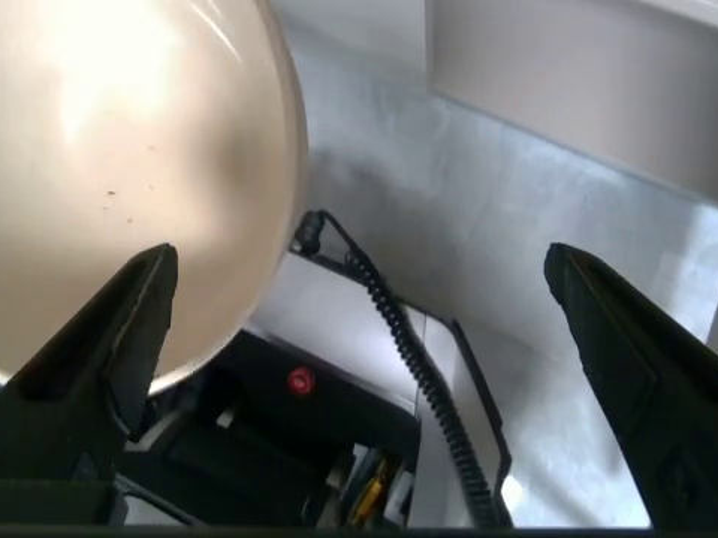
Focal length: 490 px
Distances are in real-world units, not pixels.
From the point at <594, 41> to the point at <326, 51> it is 296 mm.
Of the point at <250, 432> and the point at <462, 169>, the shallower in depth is the point at <250, 432>.
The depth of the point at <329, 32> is 505 mm.
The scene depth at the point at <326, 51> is 568 mm.
